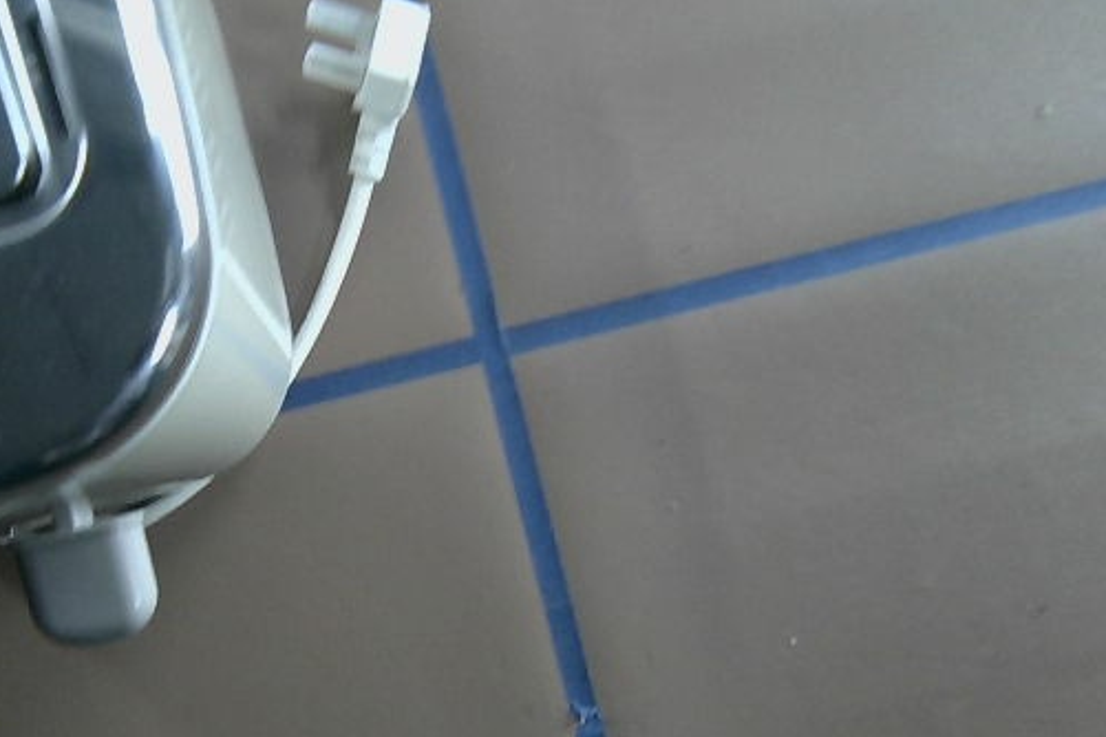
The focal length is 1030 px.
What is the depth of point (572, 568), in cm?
35.4
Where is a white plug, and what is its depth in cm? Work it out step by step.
Pixel: (376, 62)
Edge pixels: (305, 75), (412, 93)
Apparent span = √((412 - 305)² + (93 - 75)²) = 109 px
True span ≈ 3.5 cm
Distance from the camera = focal length · true span / apparent span = 1030 · 3.5 / 109 = 33.1 cm
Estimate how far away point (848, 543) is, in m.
0.36
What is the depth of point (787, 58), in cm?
34.8
